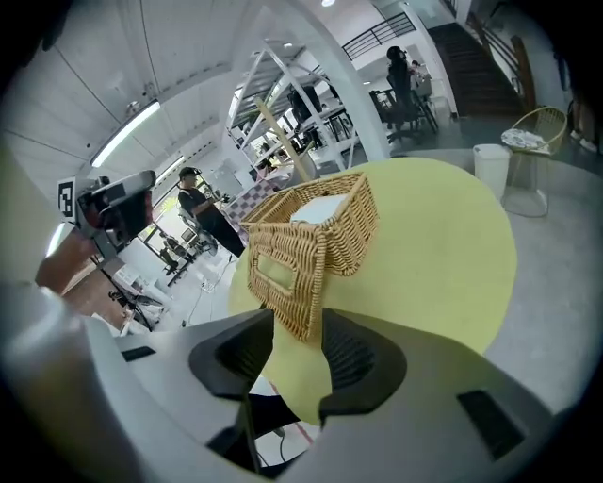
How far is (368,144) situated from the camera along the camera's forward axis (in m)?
1.29

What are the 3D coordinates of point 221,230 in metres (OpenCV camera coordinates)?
(-0.981, -0.104, 1.658)

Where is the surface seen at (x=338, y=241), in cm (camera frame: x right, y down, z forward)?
(4.2, 0.2, 15.0)

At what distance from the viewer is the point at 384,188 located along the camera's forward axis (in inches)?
10.61

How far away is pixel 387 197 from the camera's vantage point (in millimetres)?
243

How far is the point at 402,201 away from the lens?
0.699ft

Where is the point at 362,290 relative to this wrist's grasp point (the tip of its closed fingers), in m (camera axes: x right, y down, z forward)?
(0.081, 0.008, 0.049)

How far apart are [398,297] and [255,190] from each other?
1.72 meters

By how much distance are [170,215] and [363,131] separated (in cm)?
596.4

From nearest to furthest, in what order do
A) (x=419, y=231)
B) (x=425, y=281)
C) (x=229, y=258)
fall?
1. (x=425, y=281)
2. (x=419, y=231)
3. (x=229, y=258)

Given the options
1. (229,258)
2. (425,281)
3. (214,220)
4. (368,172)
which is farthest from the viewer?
(229,258)

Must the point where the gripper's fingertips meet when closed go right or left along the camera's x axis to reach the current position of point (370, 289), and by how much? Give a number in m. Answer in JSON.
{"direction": "right", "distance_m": 0.090}

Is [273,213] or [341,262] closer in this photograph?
[341,262]

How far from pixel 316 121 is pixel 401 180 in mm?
1240

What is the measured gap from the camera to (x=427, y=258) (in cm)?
13.2

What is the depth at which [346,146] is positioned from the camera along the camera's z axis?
4.478ft

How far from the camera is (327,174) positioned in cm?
234.5

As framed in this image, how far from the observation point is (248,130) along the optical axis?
2.04 m

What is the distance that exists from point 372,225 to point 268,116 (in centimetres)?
38.5

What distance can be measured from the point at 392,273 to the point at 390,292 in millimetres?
25

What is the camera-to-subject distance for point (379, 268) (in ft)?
0.53

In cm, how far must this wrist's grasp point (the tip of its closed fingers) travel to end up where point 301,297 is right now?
3.3

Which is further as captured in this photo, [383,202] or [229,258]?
[229,258]

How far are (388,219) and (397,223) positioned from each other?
0.02 metres

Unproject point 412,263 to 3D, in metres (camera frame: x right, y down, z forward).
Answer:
(0.132, 0.029, 0.140)

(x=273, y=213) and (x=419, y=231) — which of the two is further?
(x=273, y=213)

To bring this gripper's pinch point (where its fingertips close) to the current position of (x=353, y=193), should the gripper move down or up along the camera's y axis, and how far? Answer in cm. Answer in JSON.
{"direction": "up", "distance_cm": 10.5}
